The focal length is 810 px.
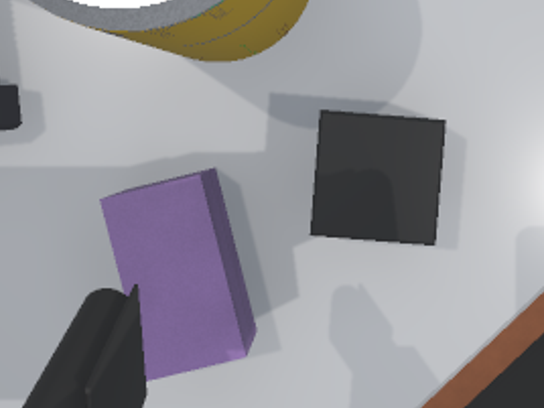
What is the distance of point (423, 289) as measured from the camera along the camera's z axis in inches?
11.07

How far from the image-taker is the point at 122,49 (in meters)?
0.281

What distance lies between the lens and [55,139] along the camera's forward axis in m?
0.287

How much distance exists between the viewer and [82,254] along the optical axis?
0.291m

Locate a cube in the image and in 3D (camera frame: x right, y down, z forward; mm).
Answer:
(378,177), at (32, -8, 240)

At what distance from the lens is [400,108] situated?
0.900 ft

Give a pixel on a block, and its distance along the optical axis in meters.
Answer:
[181,273], 0.258 meters

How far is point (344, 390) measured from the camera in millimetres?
288
